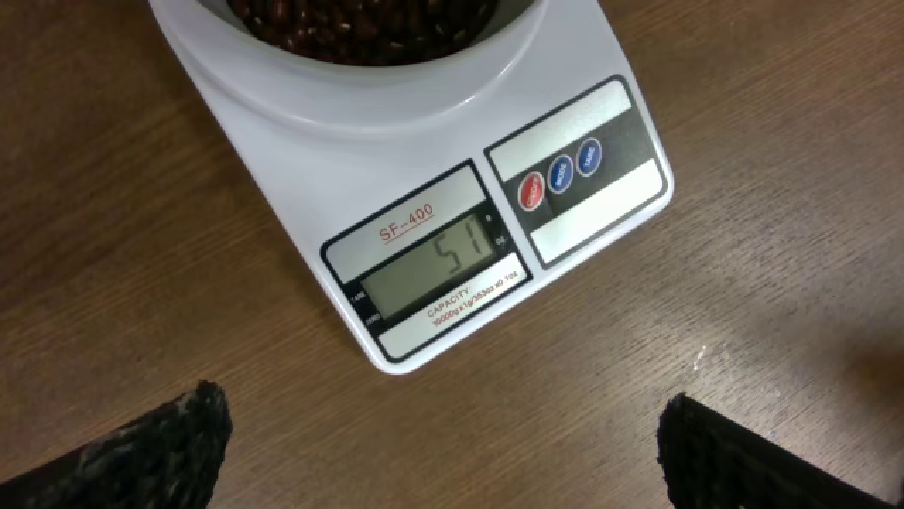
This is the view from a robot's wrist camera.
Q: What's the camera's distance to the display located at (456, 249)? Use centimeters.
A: 18.1 cm
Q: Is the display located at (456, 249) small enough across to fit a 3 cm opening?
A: yes
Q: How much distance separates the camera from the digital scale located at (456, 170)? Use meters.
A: 0.177 m
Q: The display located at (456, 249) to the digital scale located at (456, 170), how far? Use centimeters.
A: 3.1 cm
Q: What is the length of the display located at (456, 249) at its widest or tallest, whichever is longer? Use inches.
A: 2.0 in
